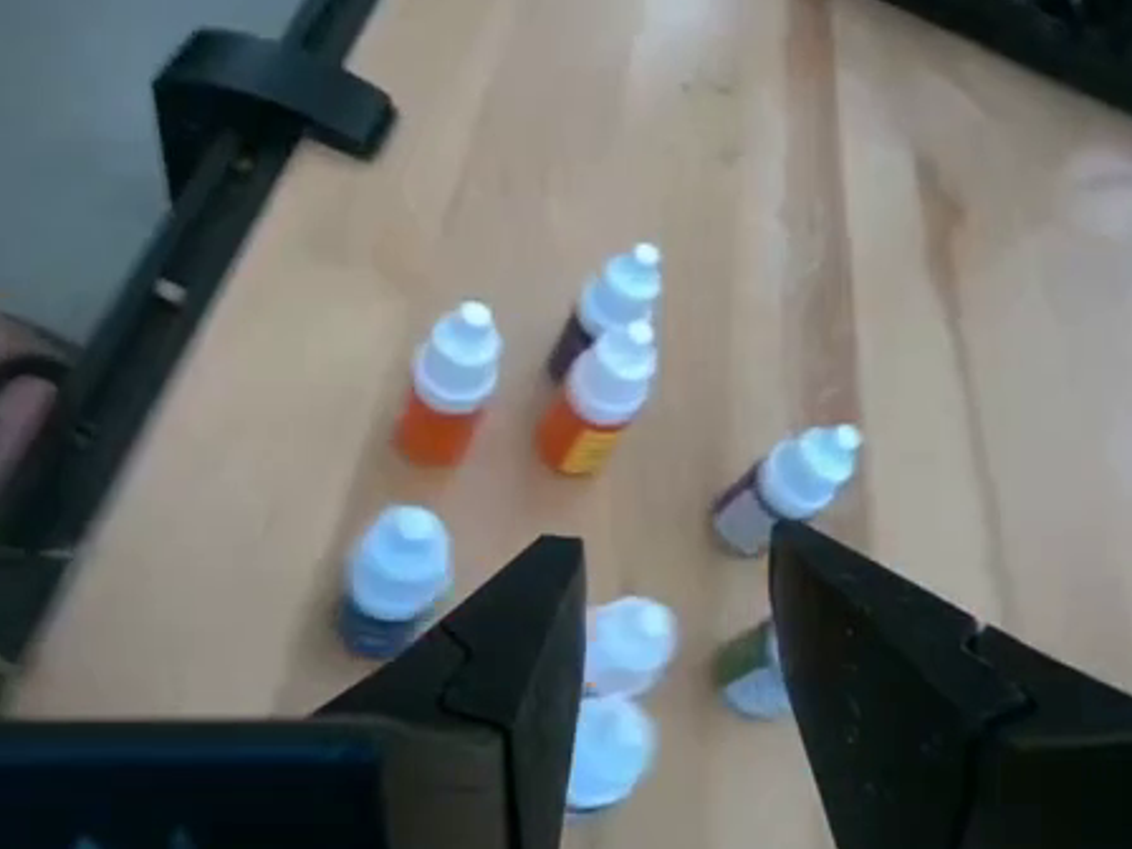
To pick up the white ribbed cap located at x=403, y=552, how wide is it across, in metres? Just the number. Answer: 0.017
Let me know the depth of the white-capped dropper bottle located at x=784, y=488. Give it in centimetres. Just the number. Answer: 19.1
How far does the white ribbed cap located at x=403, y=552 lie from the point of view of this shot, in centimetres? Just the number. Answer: 14.0
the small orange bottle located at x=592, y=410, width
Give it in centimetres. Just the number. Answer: 1.7
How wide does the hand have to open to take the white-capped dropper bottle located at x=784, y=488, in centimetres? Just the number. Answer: 1.8
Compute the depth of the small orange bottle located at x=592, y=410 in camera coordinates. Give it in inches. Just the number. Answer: 7.4
